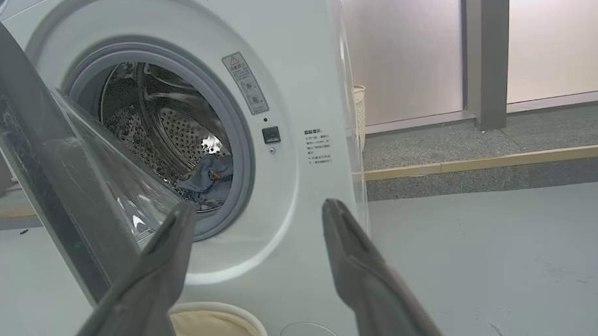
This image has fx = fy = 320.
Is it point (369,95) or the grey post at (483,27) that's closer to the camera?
The grey post at (483,27) is in front.

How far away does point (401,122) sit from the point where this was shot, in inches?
Close to 53.1 in.

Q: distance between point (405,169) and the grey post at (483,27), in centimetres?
Looks like 52.7 cm.

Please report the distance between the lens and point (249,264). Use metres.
It's roughly 0.533 m from the lens.

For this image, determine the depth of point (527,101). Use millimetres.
The camera is 1275 mm from point (527,101).

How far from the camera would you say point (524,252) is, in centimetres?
Depth: 83.1 cm.

